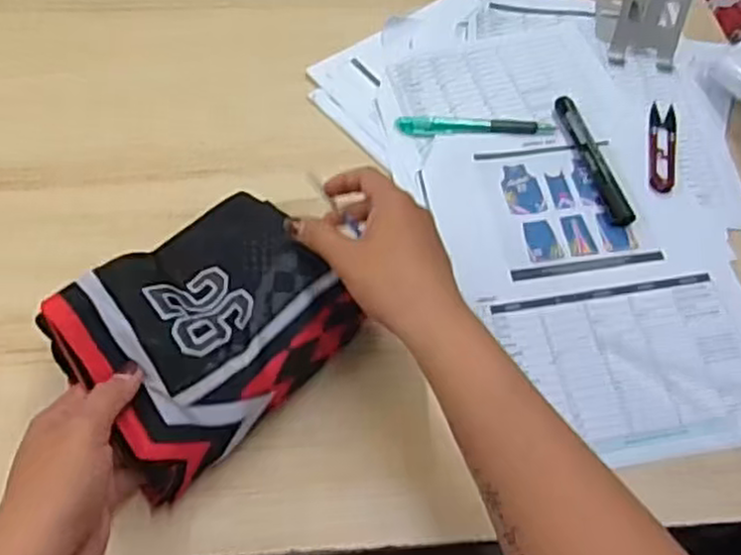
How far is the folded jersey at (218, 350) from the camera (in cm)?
46.2
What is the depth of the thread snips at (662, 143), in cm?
62.0
